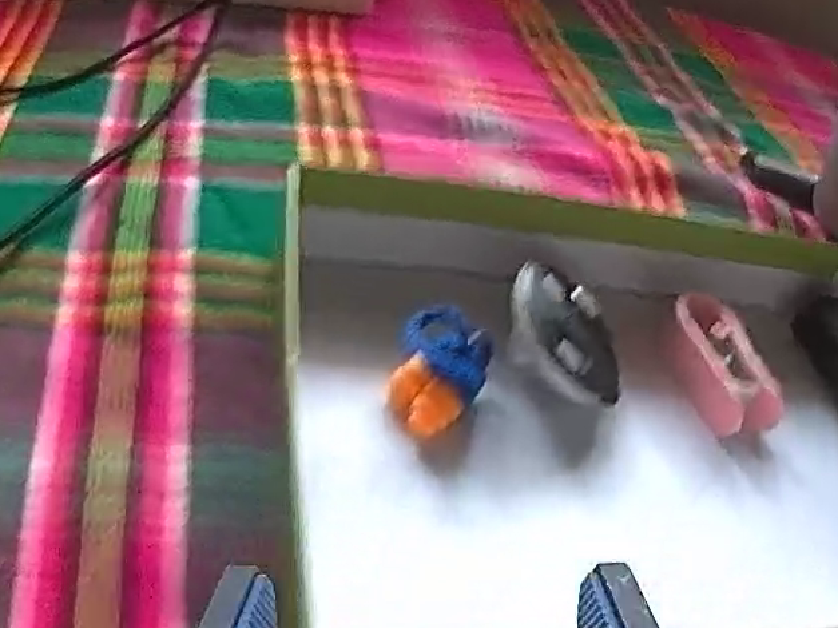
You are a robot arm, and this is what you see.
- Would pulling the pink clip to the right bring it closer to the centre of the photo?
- no
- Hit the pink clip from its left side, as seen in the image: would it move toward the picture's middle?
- no
